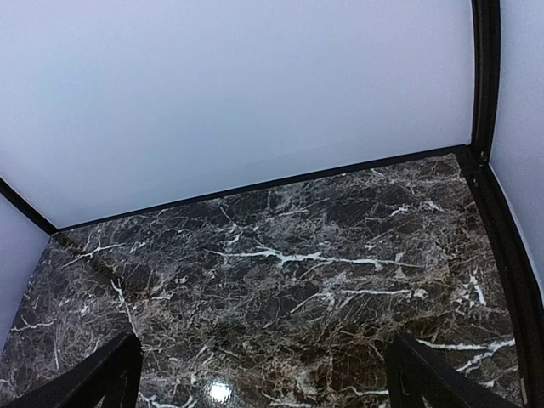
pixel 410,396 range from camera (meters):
0.076
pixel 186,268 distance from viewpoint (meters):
0.462
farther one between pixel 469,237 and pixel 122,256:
pixel 122,256
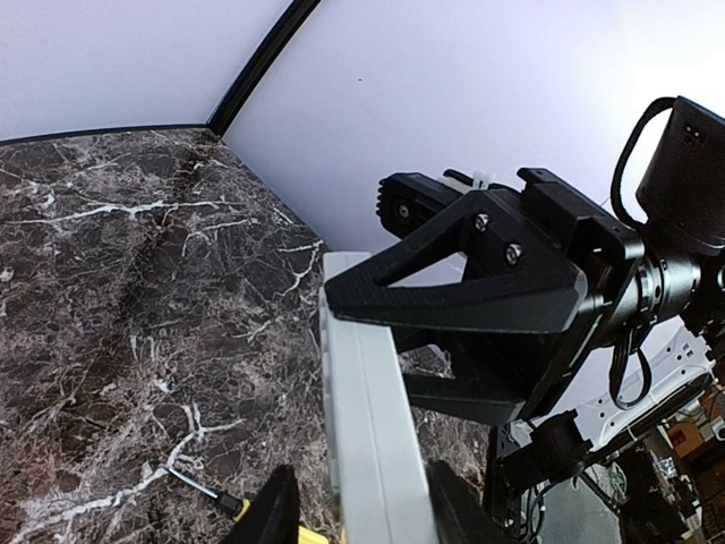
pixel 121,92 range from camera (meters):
0.433
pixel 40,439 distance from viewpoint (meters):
0.182
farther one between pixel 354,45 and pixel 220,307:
pixel 354,45
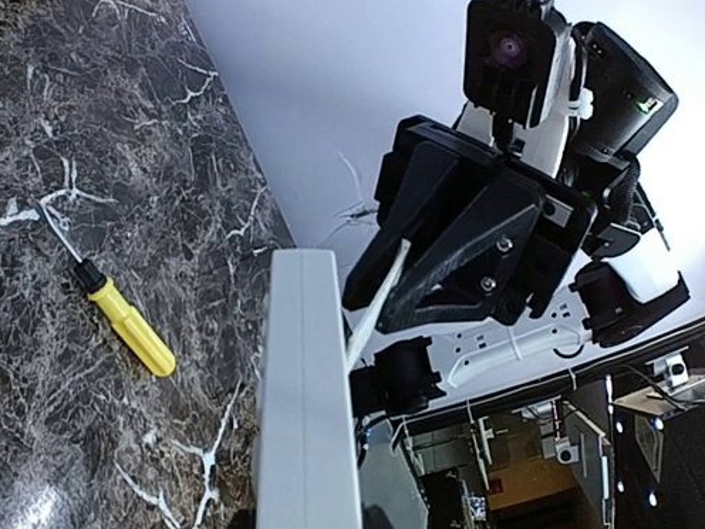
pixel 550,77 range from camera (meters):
0.157
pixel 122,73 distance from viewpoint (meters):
0.383
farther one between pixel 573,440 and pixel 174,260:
pixel 573,440
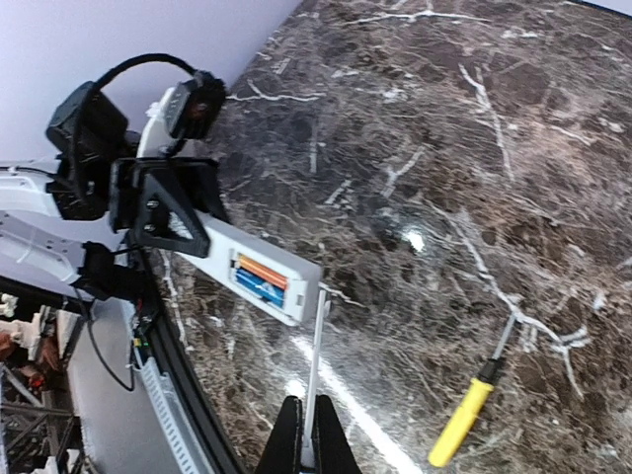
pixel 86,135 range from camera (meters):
0.251
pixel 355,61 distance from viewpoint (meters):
0.448
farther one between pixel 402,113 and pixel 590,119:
pixel 402,113
